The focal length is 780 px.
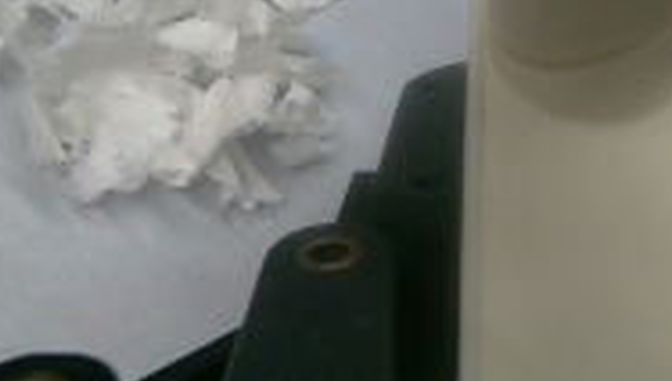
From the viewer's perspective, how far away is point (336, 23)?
0.235 m

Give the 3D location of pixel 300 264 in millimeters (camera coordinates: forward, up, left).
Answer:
(75, -7, 3)

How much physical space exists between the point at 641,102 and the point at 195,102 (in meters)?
0.152

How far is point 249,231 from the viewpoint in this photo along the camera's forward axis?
0.645ft

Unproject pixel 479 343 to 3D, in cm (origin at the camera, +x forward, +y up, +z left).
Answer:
(7.2, -1.4, -1.3)

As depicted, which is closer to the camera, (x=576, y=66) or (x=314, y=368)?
(x=314, y=368)

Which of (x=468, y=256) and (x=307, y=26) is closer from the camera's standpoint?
(x=468, y=256)

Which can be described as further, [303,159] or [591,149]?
[303,159]

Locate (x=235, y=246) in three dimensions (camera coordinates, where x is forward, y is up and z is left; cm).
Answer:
(19.5, -1.3, 2.2)

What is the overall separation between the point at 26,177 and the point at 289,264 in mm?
148

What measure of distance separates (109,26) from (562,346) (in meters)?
0.185

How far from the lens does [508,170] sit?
0.082 metres

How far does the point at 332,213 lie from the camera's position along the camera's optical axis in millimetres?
198

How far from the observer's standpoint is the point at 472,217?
8.0cm

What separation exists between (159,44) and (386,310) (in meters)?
0.174

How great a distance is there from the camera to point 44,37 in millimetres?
230

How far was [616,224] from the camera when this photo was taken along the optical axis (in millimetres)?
76

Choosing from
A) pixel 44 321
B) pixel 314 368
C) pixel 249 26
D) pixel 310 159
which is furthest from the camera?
pixel 249 26

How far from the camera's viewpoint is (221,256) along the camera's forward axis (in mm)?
193

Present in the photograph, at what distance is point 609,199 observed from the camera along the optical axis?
0.256 ft

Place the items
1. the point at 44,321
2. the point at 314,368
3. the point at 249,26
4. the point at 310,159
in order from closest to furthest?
1. the point at 314,368
2. the point at 44,321
3. the point at 310,159
4. the point at 249,26
